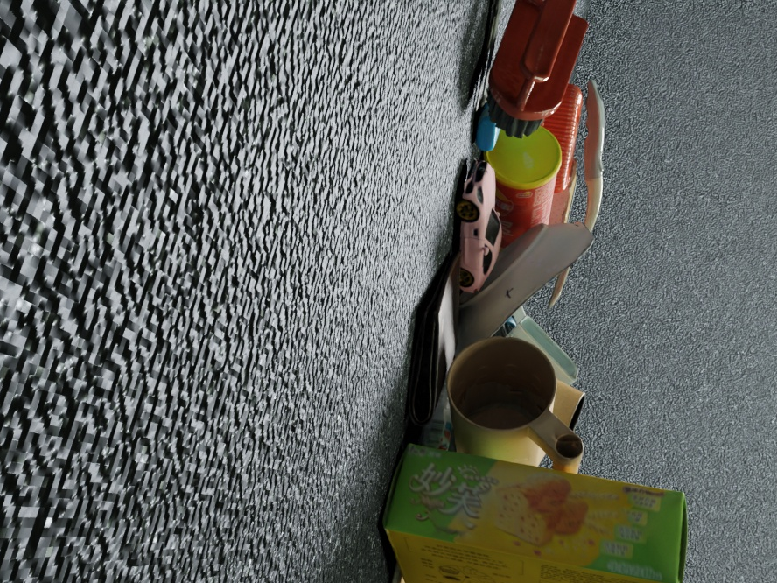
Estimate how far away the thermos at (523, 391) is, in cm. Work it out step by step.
Edges: (448, 391), (581, 392)
True span across the view ≈ 13.8 cm
Apparent span = √((581 − 448)² + (392 − 391)²) = 133 px
Focal length ≈ 800 px
Distance = focal length × true span ÷ apparent span = 800 × 13.8 ÷ 133 = 83.0 cm
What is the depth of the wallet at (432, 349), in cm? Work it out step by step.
Edges: (443, 261), (427, 421)
True span across the view ≈ 12.4 cm
Apparent span = √((443 − 427)² + (421 − 261)²) = 161 px
Distance = focal length × true span ÷ apparent span = 800 × 12.4 ÷ 161 = 61.6 cm
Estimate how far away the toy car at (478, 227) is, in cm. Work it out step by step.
Edges: (476, 162), (481, 288)
True span across the view ≈ 10.5 cm
Apparent span = √((481 − 476)² + (288 − 162)²) = 126 px
Distance = focal length × true span ÷ apparent span = 800 × 10.5 ÷ 126 = 66.7 cm
